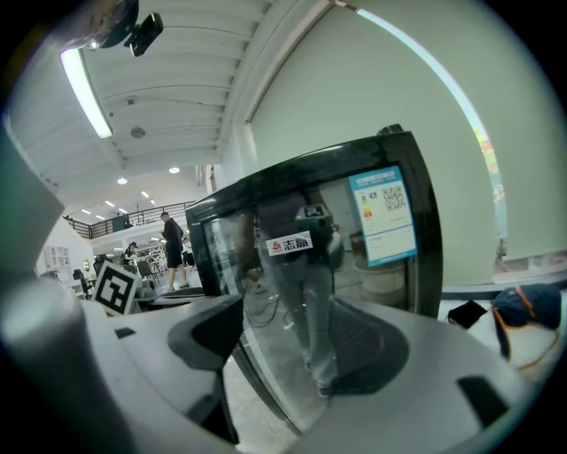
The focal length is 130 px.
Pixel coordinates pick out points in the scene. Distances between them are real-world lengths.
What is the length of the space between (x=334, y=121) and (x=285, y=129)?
53.9 centimetres

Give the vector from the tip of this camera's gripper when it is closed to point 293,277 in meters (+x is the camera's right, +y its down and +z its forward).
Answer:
(0.020, 0.015, 0.069)

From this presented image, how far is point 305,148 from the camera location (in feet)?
3.125

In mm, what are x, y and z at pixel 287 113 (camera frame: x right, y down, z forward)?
(31, -1044, 993)

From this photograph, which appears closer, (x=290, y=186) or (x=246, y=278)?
(x=290, y=186)

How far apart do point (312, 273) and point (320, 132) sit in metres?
0.985

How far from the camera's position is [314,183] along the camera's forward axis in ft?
0.536

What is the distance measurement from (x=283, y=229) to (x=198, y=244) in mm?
163

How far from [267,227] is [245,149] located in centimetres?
178.4

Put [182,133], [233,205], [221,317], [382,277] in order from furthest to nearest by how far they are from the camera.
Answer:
[182,133] → [233,205] → [382,277] → [221,317]

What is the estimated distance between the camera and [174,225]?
2.414 metres

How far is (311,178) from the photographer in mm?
163

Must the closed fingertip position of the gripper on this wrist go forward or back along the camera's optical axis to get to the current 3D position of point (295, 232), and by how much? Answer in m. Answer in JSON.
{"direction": "forward", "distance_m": 0.068}

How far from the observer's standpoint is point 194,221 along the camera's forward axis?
0.217 meters

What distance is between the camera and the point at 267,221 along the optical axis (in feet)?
0.620

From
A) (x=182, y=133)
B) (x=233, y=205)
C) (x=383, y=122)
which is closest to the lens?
(x=233, y=205)

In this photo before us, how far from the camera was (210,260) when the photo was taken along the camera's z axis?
223 millimetres

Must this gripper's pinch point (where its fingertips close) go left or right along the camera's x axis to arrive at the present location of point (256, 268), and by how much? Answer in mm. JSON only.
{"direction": "left", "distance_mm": 36}

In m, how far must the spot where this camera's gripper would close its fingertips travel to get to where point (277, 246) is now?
0.076

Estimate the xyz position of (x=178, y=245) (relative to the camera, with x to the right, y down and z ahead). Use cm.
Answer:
(-227.0, 37.0, 242.7)

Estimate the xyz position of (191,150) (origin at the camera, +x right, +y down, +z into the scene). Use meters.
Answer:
(-1.796, -1.514, 2.082)

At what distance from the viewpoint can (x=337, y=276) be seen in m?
0.164

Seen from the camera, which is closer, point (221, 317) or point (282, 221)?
point (221, 317)

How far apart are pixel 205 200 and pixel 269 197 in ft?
0.383

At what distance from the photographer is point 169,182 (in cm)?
453.0

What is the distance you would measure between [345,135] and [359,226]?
2.652ft
